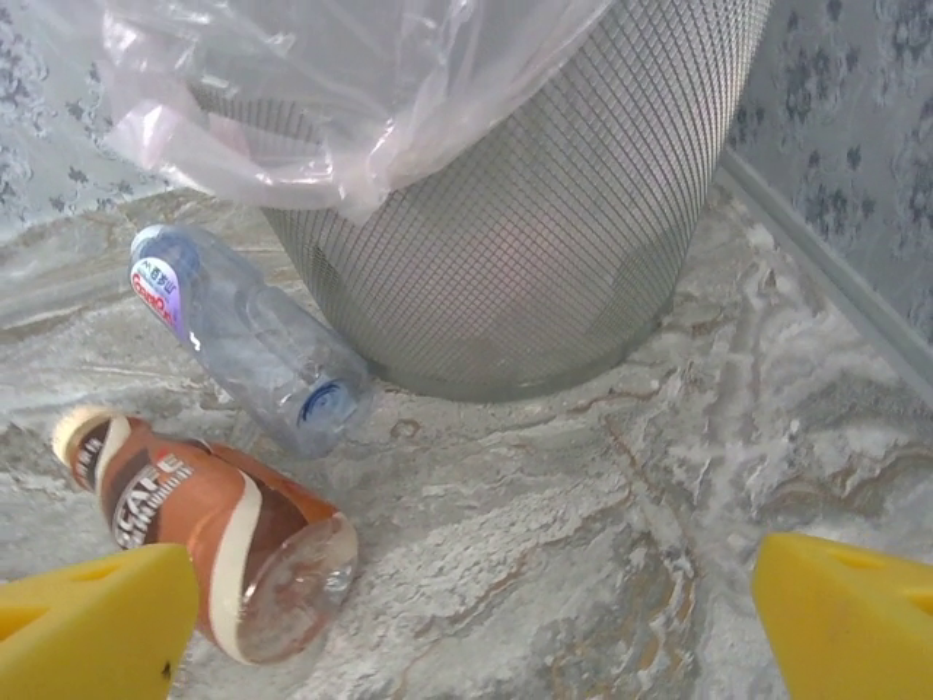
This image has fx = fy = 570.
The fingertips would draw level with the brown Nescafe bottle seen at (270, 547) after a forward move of 7.0 cm.
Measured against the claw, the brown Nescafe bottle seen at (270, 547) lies left.
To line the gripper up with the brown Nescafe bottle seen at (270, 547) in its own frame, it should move 6.5 cm to the left and 6.4 cm down.
